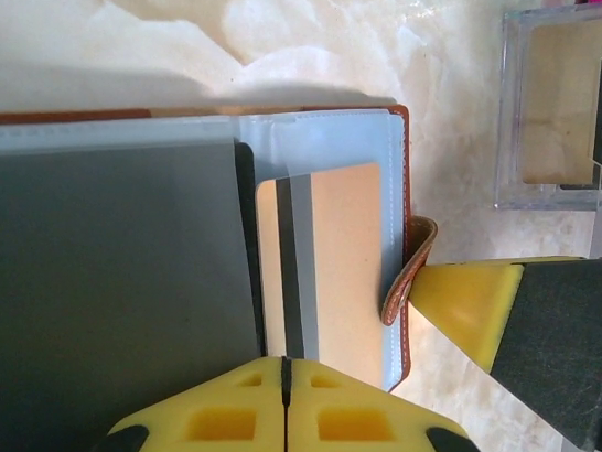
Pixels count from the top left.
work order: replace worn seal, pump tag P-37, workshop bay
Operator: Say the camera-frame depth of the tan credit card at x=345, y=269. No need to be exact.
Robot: 5 inches
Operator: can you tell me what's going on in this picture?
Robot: an open brown-edged case with a striped tan card in it lies on a marbled surface, with yellow gripper jaws at the bottom and a clear plastic box at the upper right.
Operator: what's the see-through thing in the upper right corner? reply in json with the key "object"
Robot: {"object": "clear plastic box"}
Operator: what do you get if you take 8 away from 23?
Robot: 15
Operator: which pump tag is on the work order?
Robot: P-37
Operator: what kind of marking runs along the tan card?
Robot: black and grey stripes
